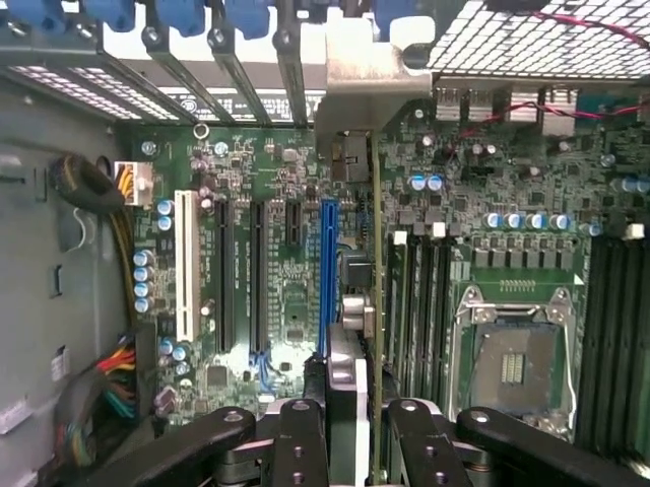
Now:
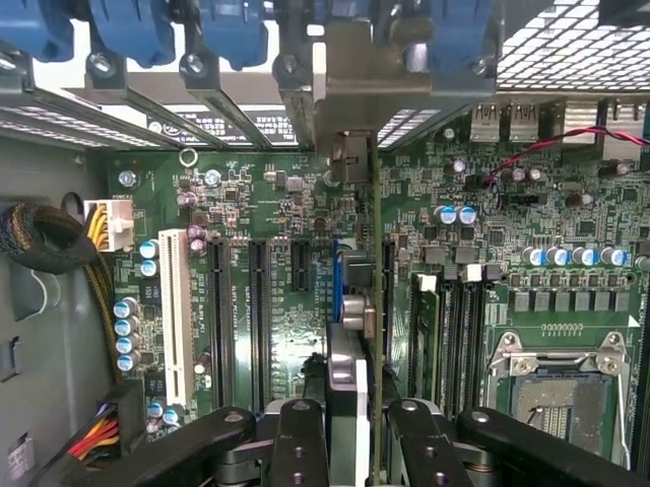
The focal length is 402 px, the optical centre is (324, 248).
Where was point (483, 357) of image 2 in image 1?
[449, 308]
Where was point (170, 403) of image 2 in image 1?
[179, 339]
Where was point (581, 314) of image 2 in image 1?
[533, 271]
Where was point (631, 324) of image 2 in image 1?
[576, 281]
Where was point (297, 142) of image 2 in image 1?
[292, 120]
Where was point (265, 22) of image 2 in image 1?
[268, 7]
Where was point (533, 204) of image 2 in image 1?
[491, 175]
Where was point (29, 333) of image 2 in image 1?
[69, 264]
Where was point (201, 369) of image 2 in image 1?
[207, 311]
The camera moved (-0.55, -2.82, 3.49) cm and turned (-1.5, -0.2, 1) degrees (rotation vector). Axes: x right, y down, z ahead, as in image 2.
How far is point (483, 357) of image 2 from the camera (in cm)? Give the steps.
Match in image 1: (449, 308)
Lens distortion: small
Corrected for the turn = (449, 308) rotated by (1.5, 0.2, -1) degrees = (451, 295)
Shift in y = 295 - 357 = -62 px
Pixels from centre = 295 - 248 = 47 px
Depth = (focal length · move down - pixels from centre · move ahead) / shift = (402 · (-2.82) - 47 · 3.49) / (-62) = (-1133.64 - 164.03) / (-62) = -1297.67 / (-62) = 20.9 cm
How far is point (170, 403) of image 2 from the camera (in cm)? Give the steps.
Match in image 1: (179, 339)
Lens distortion: small
Corrected for the turn = (179, 339) rotated by (1.5, 0.2, -1) degrees = (183, 330)
Shift in y = 330 - 403 = -73 px
Pixels from centre = 330 - 248 = 82 px
Depth = (focal length · move down - pixels from centre · move ahead) / shift = (402 · (-2.82) - 82 · 3.49) / (-73) = (-1133.64 - 286.18) / (-73) = -1419.82 / (-73) = 19.4 cm
